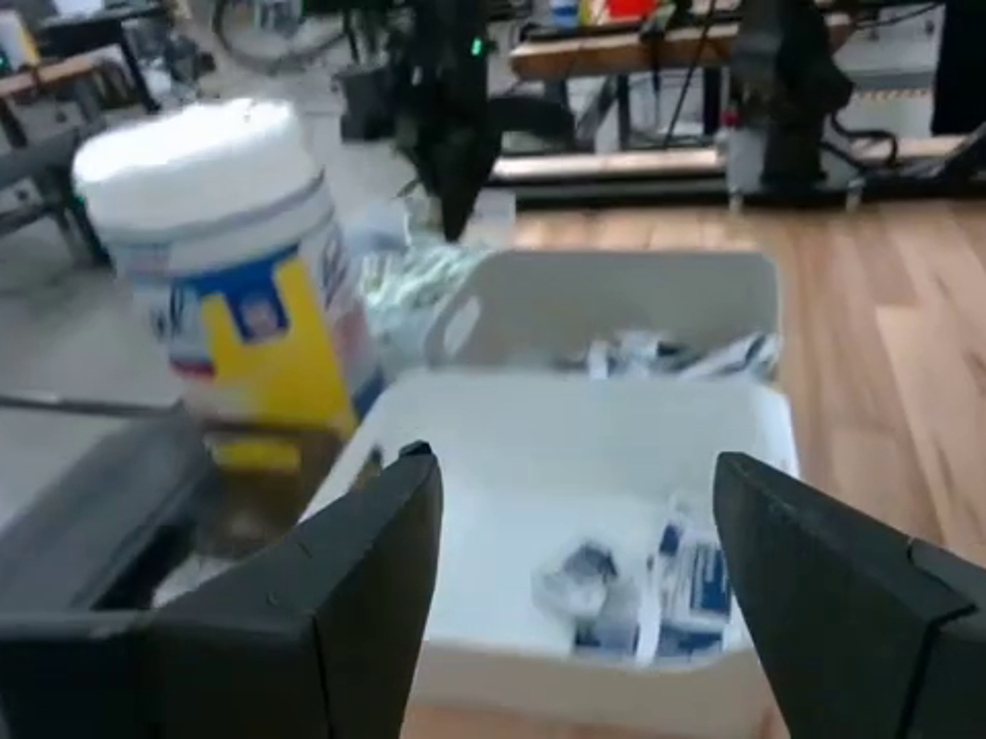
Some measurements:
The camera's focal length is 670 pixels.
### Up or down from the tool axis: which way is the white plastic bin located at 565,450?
You'd move down.

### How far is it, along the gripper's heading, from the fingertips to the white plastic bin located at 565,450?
I'd say 22.4 cm.

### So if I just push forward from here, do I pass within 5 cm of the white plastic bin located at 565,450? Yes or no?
no

